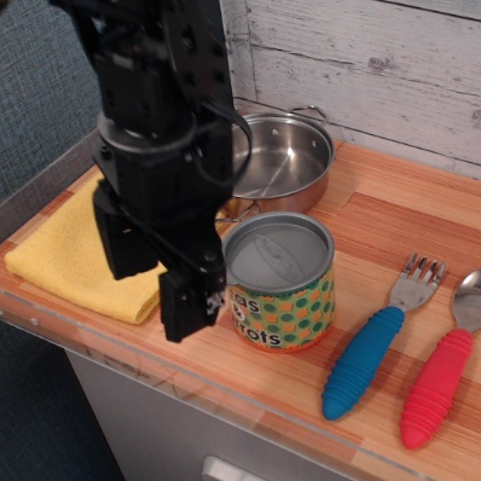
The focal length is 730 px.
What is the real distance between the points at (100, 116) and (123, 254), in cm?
9.7
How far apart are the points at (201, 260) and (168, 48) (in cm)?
8.8
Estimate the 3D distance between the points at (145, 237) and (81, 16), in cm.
11.2
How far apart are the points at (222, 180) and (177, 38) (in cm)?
8.6
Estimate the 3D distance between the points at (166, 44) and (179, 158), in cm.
4.9
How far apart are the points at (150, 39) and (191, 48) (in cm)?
1.7
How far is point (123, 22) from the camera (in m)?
0.31
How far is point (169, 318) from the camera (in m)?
0.35
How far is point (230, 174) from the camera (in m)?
0.34
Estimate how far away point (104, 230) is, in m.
0.37
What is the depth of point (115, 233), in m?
0.37
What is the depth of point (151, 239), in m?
0.35
